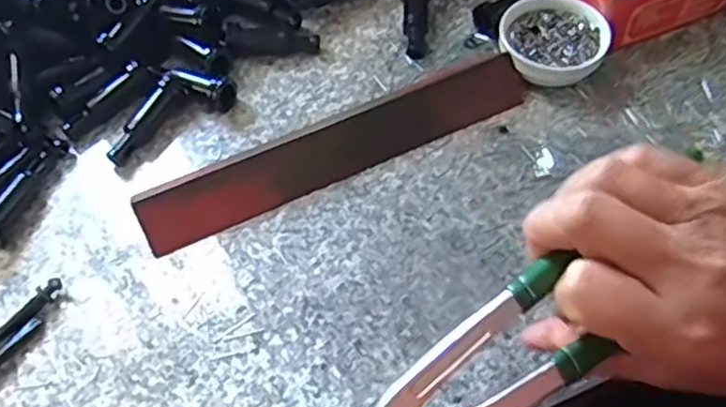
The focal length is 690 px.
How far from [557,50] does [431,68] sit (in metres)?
0.088

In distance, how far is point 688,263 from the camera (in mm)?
232

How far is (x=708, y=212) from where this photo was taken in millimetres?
240

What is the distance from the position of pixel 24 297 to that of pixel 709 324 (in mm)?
360

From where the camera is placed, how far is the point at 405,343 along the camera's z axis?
38.0 cm

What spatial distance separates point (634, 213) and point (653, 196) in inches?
0.39

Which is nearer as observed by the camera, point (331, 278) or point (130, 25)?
point (331, 278)

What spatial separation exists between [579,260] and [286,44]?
1.046 ft

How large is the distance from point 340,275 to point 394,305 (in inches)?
1.46

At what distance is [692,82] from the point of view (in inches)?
18.94

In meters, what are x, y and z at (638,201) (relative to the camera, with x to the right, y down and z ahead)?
(0.096, -0.001, 0.242)

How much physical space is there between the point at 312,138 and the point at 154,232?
113 millimetres

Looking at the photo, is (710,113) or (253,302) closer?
(253,302)

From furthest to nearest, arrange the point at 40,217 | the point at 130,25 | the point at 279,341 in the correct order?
the point at 130,25 → the point at 40,217 → the point at 279,341

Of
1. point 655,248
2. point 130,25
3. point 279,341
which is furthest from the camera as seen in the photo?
point 130,25

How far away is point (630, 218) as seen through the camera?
0.786 feet

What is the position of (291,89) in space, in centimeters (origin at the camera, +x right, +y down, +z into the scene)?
(-5.1, -8.1, 49.0)

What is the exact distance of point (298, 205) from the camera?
1.429 ft

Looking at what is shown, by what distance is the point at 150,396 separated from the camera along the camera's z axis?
1.211ft

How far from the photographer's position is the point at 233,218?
430 millimetres

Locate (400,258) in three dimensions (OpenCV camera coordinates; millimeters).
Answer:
(22, 33, 411)

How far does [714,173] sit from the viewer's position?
25.1 centimetres

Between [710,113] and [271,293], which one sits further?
[710,113]
